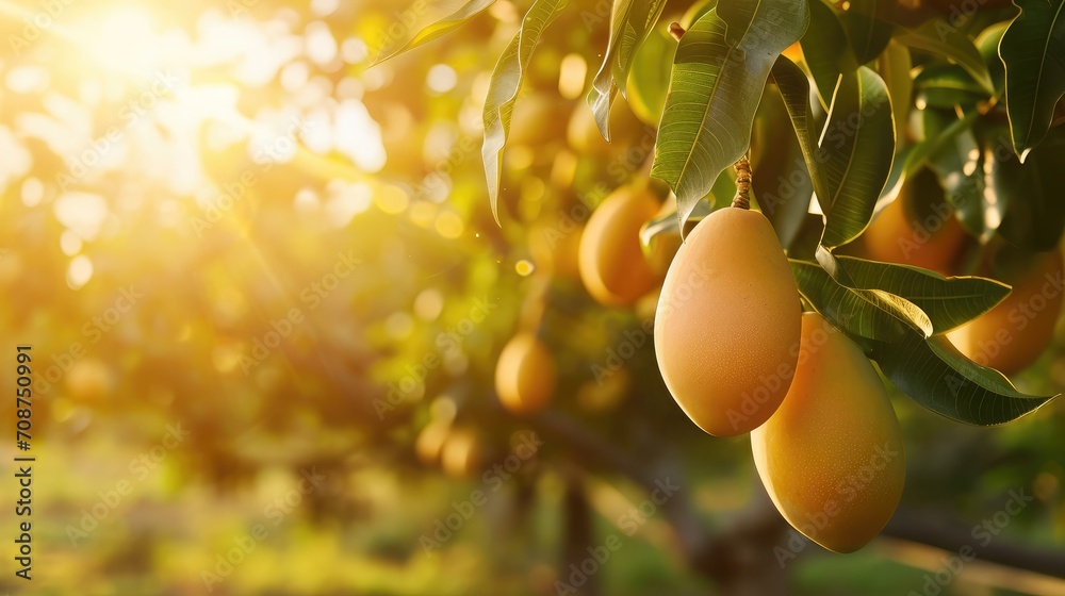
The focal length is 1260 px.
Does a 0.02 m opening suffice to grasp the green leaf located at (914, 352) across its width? No.
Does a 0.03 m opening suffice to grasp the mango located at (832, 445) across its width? No.
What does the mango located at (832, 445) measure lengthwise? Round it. 0.11 m.
